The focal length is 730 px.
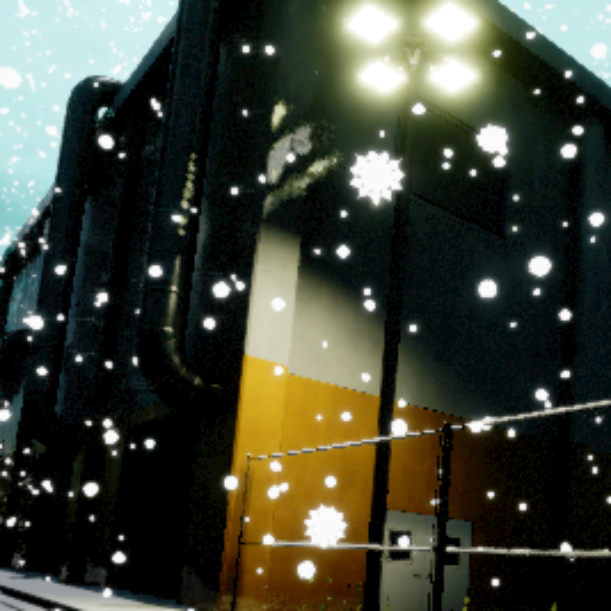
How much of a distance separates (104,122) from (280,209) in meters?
13.8

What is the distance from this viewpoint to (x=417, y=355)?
1754 cm

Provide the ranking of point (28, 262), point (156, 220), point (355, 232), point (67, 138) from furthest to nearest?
point (28, 262) → point (67, 138) → point (355, 232) → point (156, 220)

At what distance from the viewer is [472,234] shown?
19.5 metres

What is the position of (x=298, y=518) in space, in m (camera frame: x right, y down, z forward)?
(-0.13, 4.44, 14.75)

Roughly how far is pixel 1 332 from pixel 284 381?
30.9 m

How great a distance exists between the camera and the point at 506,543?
17.7 m

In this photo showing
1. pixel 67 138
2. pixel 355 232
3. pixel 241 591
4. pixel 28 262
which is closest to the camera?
pixel 241 591

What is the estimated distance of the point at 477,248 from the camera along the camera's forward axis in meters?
19.5

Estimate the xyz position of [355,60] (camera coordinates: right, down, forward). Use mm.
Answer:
(1307, -5457, 18608)

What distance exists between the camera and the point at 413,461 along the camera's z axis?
16.7 metres

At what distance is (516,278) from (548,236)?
2038mm

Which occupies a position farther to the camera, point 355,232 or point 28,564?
point 28,564

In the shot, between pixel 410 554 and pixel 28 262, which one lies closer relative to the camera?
pixel 410 554

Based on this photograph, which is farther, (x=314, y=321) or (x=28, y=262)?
(x=28, y=262)

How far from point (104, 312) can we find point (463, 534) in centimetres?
1310

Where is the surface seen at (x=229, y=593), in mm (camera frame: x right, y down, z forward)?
(-1403, 5360, 13034)

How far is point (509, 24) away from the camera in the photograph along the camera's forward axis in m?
20.5

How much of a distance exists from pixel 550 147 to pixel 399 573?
13300 millimetres

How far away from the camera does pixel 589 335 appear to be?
20.6m

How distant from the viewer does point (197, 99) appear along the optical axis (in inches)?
668

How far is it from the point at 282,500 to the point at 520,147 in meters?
12.5

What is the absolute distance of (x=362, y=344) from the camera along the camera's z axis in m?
16.7
